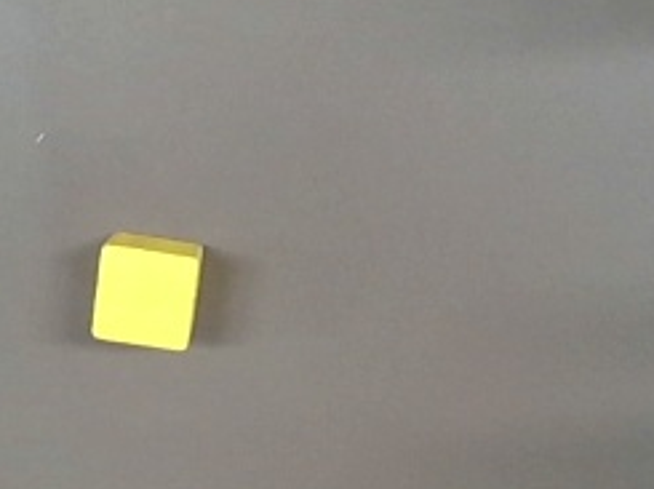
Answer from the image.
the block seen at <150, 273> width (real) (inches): 2.0
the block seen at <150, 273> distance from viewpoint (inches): 20.7
